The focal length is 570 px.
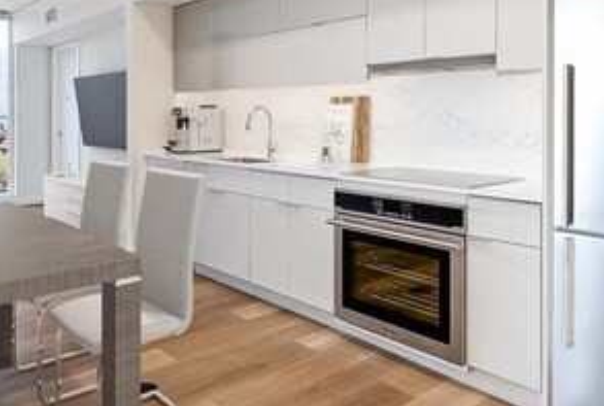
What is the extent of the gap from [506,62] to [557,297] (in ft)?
3.66

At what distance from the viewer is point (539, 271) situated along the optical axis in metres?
2.50

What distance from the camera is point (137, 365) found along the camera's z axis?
5.97 feet

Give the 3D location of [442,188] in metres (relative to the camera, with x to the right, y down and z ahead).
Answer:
(0.64, -0.08, 2.74)

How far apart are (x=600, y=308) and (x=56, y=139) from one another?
7289 millimetres

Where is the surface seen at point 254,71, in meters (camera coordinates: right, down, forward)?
(-0.37, -1.01, 4.19)

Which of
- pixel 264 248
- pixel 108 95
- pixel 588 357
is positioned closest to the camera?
pixel 588 357

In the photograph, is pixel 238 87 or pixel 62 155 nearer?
pixel 238 87

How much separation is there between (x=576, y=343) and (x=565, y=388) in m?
0.20

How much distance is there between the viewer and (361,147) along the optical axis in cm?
386

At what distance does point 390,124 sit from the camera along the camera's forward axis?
3726 millimetres

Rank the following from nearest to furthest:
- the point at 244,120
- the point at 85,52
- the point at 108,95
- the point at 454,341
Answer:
1. the point at 454,341
2. the point at 244,120
3. the point at 108,95
4. the point at 85,52

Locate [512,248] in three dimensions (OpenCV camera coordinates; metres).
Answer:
(0.88, 0.17, 2.58)

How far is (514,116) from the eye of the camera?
315 centimetres

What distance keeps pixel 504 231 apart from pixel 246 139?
261 centimetres

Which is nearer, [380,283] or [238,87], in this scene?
[380,283]

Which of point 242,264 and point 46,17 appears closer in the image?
point 242,264

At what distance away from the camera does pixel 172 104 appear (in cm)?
497

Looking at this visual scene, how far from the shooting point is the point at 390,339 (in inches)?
124

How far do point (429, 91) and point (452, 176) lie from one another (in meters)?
0.61

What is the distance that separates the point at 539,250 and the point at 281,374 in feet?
4.36

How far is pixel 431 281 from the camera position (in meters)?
2.90

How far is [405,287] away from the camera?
305 cm
